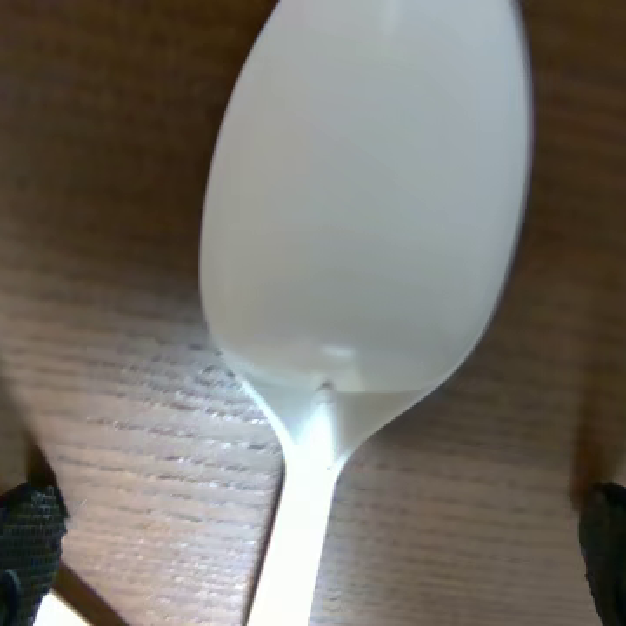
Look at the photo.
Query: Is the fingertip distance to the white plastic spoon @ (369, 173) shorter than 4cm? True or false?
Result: false
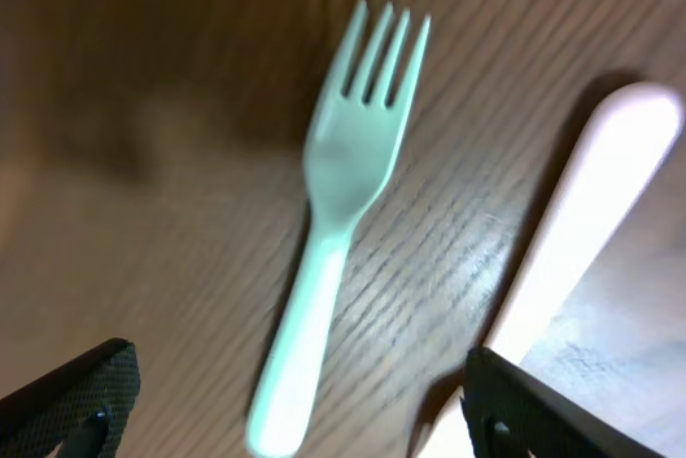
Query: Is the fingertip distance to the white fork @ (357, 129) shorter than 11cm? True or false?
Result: true
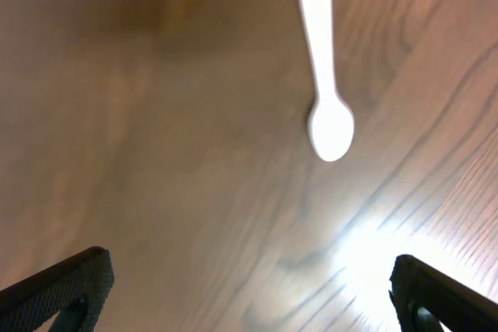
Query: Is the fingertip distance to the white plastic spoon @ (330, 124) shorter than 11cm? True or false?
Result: false
